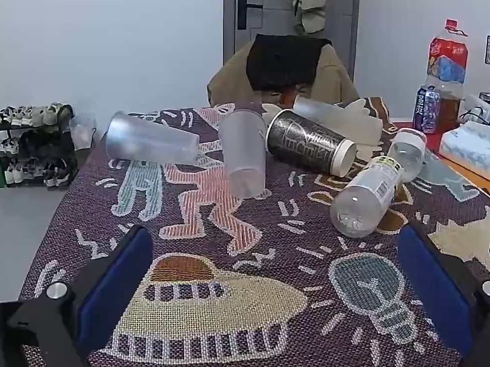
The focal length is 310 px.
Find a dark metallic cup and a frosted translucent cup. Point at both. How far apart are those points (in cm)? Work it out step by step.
Dark metallic cup: at (295, 138), depth: about 49.8 cm
Frosted translucent cup: at (243, 130), depth: about 49.3 cm
Gap in the image plane: about 8.6 cm
Depth gap = 49.8 - 49.3 = 0.5 cm
Total distance = sqrt(gap in the image plane^2 + depth gap^2) = sqrt(8.6^2 + 0.5^2) = 8.6 cm
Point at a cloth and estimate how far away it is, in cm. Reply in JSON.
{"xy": [308, 0], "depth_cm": 167.3}
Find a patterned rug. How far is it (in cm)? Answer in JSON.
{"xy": [270, 338], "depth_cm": 22.8}
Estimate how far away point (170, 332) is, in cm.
22.2
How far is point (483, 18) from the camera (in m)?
0.93
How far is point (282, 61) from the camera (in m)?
1.17
